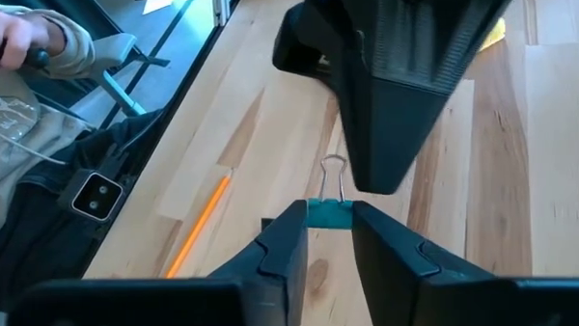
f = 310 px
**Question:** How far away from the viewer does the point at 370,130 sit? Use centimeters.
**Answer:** It's roughly 9.2 cm from the lens.

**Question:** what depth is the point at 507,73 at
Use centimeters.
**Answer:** The camera is 29.4 cm from the point at 507,73.

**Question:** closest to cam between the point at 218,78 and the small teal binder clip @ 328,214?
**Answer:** The small teal binder clip @ 328,214.

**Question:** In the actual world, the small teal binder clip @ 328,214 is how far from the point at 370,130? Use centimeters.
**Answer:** That's roughly 3.2 cm.

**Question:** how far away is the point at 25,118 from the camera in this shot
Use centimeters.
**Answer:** I'd estimate 65.5 cm.

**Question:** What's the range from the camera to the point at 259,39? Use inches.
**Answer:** Somewhere near 17.9 in.

